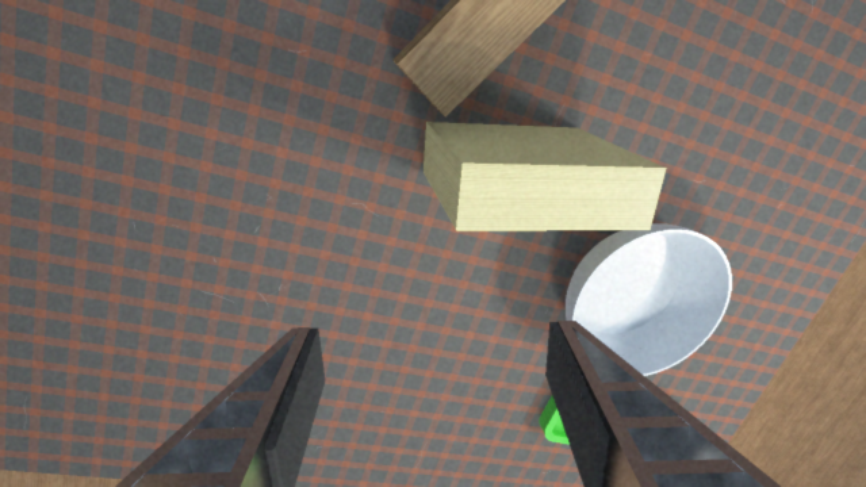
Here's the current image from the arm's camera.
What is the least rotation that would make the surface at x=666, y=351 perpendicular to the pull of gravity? Roughly 78 deg
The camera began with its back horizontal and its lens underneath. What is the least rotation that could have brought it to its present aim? Roughly 26 deg
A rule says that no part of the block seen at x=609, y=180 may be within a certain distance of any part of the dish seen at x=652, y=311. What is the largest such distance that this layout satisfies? Roughly 46 mm
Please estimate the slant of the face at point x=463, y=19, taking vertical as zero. Roughly 90 deg
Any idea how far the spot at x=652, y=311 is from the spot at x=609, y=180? Roughly 215 mm
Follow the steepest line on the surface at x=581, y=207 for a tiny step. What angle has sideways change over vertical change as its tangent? Roughly 90 deg
